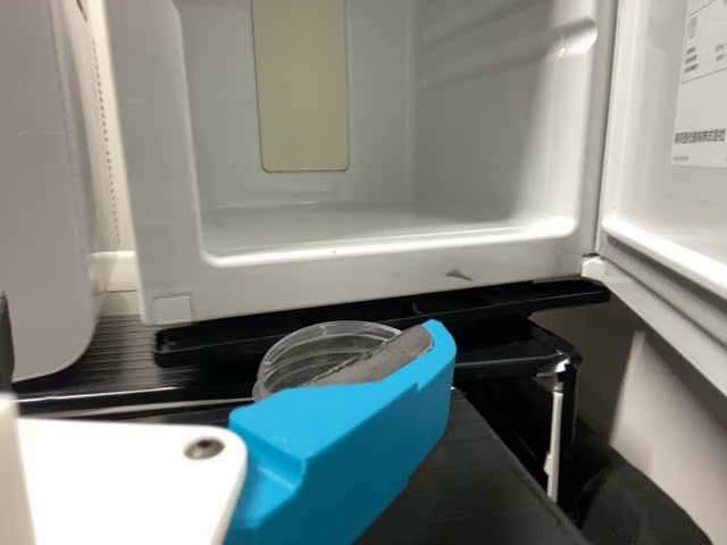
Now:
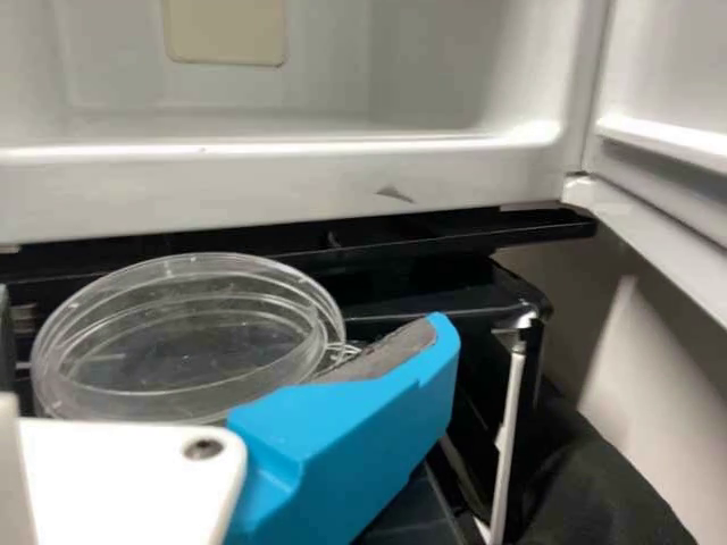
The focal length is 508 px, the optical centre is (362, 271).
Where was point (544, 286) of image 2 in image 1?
[575, 341]
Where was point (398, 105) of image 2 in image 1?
[442, 197]
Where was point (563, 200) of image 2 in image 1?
[583, 274]
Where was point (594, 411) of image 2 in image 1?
[623, 444]
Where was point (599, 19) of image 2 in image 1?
[598, 148]
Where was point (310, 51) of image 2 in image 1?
[369, 158]
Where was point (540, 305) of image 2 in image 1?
[571, 354]
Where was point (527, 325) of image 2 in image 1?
[563, 369]
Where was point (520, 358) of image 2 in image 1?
[560, 395]
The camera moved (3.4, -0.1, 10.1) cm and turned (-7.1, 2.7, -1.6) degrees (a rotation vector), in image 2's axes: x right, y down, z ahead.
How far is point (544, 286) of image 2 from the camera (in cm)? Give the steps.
In image 1: (575, 341)
Lens distortion: small
Corrected for the turn = (575, 341) rotated by (7.1, -2.7, 1.6) degrees = (544, 282)
Disparity in y = 282 - 286 = -4 px, too small to triangulate
Estimated depth ~ 40.3 cm
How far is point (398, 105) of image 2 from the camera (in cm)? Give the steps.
In image 1: (442, 197)
Lens distortion: small
Corrected for the turn = (442, 197) rotated by (7.1, -2.7, 1.6) degrees = (422, 134)
Disparity in y = 134 - 105 = 29 px
Pixels from centre = 134 - 271 = -137 px
Depth = (focal length * move down - pixels from centre * move ahead) / disparity = (508 * (-0.1) - (-137) * 10.1) / 29 = (-50.8 - (-1383.7)) / 29 = 1332.9 / 29 = 46.0 cm
